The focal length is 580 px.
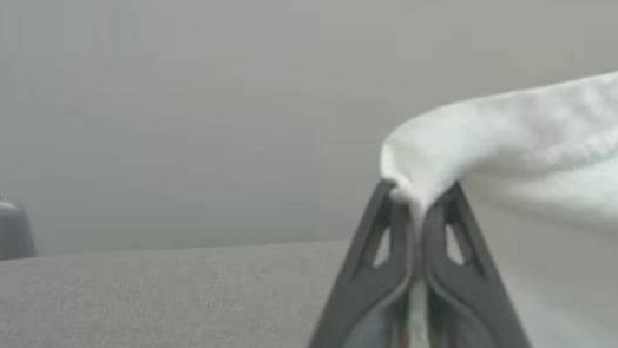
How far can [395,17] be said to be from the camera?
2.038 feet

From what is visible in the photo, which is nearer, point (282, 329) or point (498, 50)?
point (282, 329)

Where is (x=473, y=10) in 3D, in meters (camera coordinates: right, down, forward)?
(0.182, -0.184, 0.617)

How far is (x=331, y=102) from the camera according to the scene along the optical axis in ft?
2.238

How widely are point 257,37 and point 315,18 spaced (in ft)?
0.217

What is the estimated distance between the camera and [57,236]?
31.16 inches

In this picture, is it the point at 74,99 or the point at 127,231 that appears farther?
the point at 127,231

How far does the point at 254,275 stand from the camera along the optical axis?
48.8 cm

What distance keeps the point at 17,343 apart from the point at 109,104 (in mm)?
317

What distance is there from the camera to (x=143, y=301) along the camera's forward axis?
462 mm

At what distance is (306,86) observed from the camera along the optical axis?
0.670 metres

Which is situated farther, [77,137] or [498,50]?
[77,137]

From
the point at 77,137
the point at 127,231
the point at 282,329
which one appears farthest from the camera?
the point at 127,231

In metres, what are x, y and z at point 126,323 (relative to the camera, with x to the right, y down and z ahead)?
(-0.130, 0.108, 0.443)

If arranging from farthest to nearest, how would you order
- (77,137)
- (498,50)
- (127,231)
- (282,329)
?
(127,231) → (77,137) → (498,50) → (282,329)

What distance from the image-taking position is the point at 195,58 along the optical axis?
645mm

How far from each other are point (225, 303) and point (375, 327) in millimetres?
397

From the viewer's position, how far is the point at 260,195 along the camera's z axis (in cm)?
76.1

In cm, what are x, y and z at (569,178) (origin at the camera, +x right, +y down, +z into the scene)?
(5.5, 0.1, 11.7)

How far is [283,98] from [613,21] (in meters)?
0.398

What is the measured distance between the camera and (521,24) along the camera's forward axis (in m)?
0.626

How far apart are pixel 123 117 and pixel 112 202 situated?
128 millimetres

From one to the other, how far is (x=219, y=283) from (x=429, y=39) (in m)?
0.355
